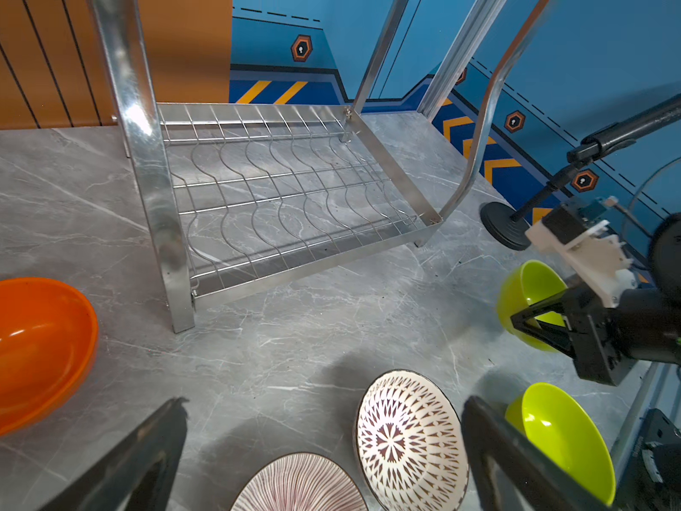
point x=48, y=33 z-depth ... 32.4 cm
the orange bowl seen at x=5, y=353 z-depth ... 21.6 cm
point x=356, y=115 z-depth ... 54.6 cm
